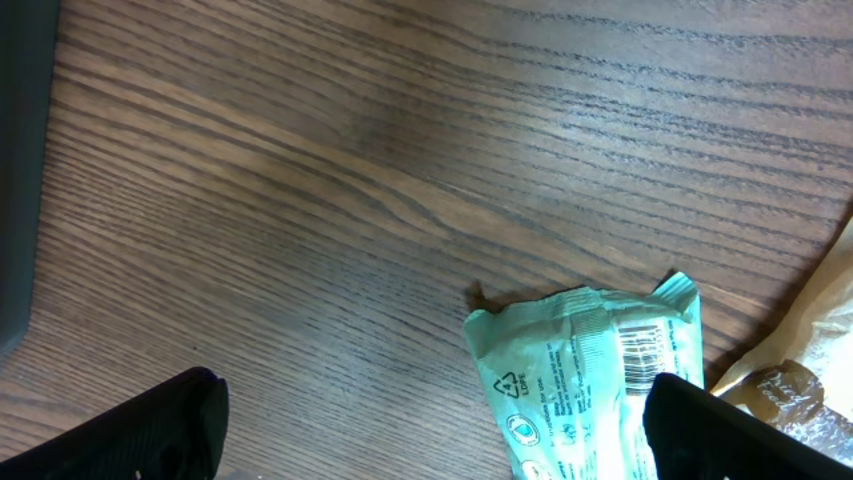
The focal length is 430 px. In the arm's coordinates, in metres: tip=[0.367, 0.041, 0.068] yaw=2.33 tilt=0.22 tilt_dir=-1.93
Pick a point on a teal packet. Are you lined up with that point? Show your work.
Teal packet: at (573, 351)
Where the gripper would land: (444, 279)
Offset right in the image ~ 0.045 m
Offset up in the image ~ -0.017 m
Image right, in the arm's axes = (cos(yaw), sin(yaw)) = (cos(2.33), sin(2.33)) = (-0.688, 0.725)
Image up, in the arm's axes = (-sin(yaw), cos(yaw)) = (-0.725, -0.688)
Move = offset right * image right + offset up * image up = 0.045 * (-0.688, 0.725) + (-0.017) * (-0.725, -0.688) = (-0.019, 0.044) m
Target = tip + move = (0.367, 0.041) + (-0.019, 0.044) = (0.348, 0.085) m
Length of the move = sqrt((-0.019)**2 + 0.044**2) = 0.048 m
Lined up (within 0.02 m)? 0.048 >= 0.02, so no
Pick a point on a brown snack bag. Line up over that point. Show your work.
Brown snack bag: at (787, 384)
Where the gripper would land: (444, 279)
Offset right in the image ~ 0.116 m
Offset up in the image ~ -0.025 m
Image right, in the arm's axes = (cos(yaw), sin(yaw)) = (cos(2.33), sin(2.33)) = (-0.688, 0.725)
Image up, in the arm's axes = (-sin(yaw), cos(yaw)) = (-0.725, -0.688)
Move = offset right * image right + offset up * image up = 0.116 * (-0.688, 0.725) + (-0.025) * (-0.725, -0.688) = (-0.062, 0.101) m
Target = tip + move = (0.367, 0.041) + (-0.062, 0.101) = (0.305, 0.142) m
Length of the move = sqrt((-0.062)**2 + 0.101**2) = 0.119 m
Lined up before moving (within 0.02 m)? 0.119 >= 0.02, so no
